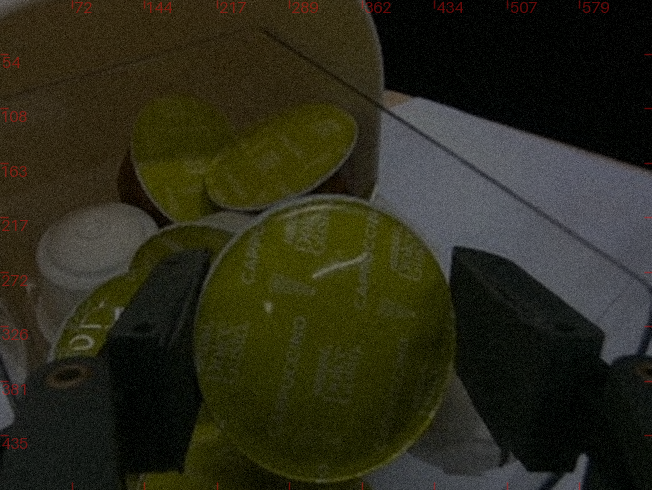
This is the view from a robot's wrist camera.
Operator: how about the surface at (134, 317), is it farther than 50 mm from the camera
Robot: yes
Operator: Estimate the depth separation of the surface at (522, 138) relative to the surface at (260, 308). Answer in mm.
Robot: approx. 404 mm
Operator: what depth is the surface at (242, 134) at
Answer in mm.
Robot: approx. 178 mm
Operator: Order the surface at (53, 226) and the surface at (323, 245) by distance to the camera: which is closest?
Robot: the surface at (323, 245)
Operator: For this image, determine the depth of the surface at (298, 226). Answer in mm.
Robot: approx. 89 mm
